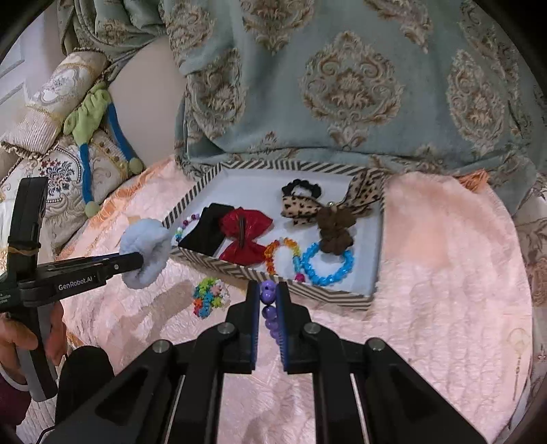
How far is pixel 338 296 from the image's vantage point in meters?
0.19

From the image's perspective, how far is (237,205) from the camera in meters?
0.36

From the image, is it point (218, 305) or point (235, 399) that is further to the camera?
point (218, 305)

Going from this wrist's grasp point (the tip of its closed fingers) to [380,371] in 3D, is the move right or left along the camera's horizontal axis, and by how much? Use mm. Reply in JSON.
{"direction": "right", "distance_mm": 34}

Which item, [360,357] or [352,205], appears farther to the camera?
[352,205]

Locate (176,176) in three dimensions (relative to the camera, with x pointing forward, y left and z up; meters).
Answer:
(0.538, 0.248, 0.161)

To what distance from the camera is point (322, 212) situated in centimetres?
27.2

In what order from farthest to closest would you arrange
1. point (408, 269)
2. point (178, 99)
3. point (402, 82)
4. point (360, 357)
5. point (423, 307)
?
point (178, 99) > point (402, 82) > point (408, 269) > point (423, 307) > point (360, 357)

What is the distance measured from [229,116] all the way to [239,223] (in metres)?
0.32

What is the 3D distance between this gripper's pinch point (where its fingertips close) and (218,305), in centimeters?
13.0

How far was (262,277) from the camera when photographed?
22.5cm

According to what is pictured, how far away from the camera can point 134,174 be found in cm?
76.8

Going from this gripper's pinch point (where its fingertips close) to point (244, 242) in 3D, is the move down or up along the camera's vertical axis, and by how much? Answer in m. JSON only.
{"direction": "up", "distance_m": 0.025}

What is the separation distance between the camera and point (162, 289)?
0.27 meters

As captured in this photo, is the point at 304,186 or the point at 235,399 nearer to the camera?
the point at 235,399

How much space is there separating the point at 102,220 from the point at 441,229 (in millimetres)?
784

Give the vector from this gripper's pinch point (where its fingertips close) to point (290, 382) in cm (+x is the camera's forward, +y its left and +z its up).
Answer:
(2.9, -2.3, -10.2)

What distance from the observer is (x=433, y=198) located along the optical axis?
266 millimetres

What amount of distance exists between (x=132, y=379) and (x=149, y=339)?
0.22 meters

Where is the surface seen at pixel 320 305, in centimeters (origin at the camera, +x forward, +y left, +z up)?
(21.3, -6.1, -7.8)

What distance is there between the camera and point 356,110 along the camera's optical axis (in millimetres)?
327

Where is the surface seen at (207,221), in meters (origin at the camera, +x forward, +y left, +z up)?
(0.308, 0.086, 0.017)

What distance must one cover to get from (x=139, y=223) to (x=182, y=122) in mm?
424

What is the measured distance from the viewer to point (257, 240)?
11.67 inches

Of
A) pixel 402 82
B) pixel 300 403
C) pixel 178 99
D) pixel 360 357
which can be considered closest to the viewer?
pixel 360 357

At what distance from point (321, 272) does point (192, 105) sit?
18.64 inches

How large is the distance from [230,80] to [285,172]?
0.973 feet
